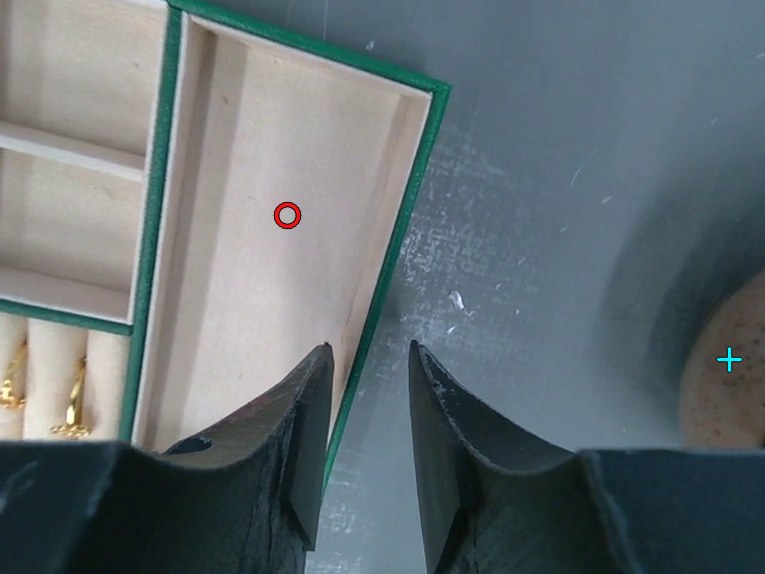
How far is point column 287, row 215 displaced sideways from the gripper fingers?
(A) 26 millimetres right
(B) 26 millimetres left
(B) 26 millimetres left
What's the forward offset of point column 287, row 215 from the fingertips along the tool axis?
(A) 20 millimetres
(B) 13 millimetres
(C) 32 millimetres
(C) 32 millimetres
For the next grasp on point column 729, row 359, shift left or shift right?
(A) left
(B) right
(B) right
